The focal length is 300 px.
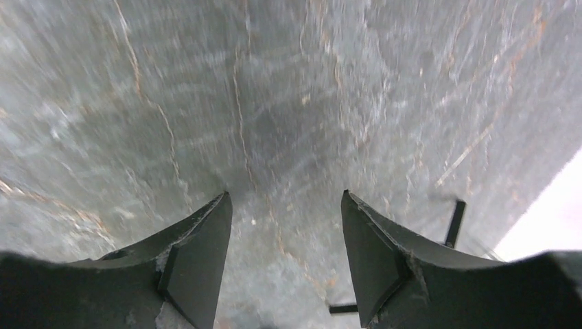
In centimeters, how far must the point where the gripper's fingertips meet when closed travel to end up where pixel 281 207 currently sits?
3.2

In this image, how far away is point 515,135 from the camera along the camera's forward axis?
286mm

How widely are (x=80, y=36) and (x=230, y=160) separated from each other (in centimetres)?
7.3

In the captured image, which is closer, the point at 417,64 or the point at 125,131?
the point at 125,131

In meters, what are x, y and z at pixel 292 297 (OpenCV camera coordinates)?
(0.002, 0.121, 0.270)

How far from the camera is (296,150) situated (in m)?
0.16

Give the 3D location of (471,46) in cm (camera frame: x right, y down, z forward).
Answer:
(10.7, -7.0, 17.3)

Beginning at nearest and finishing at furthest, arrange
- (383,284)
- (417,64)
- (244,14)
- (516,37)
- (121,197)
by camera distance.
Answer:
1. (383,284)
2. (244,14)
3. (121,197)
4. (417,64)
5. (516,37)

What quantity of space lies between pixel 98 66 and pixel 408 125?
0.17m

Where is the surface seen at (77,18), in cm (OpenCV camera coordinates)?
(-6.0, -4.2, 8.3)

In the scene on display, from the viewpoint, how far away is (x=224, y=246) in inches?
5.07

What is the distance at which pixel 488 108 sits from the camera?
228mm

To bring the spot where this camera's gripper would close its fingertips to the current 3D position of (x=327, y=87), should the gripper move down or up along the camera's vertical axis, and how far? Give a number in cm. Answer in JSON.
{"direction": "up", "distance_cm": 5.4}

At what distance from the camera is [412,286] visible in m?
0.06

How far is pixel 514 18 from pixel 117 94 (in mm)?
217

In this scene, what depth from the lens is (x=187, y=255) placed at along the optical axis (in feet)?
0.28

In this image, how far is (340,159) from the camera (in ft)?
0.59

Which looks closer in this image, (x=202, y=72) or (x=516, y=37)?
(x=202, y=72)

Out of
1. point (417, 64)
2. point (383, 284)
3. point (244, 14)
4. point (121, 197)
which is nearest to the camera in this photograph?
point (383, 284)

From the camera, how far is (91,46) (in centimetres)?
8.8

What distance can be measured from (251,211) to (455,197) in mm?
242

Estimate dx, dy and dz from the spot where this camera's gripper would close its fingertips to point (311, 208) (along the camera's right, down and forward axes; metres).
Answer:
(0.016, 0.012, 0.048)

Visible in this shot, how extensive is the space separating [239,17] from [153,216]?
95 millimetres

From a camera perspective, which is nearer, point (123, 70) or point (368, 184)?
point (123, 70)

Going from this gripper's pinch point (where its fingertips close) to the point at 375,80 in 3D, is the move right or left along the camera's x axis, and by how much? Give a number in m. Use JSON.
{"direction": "right", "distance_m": 0.046}

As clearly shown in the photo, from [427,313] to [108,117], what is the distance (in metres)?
0.11

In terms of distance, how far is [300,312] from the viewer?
11.90 inches
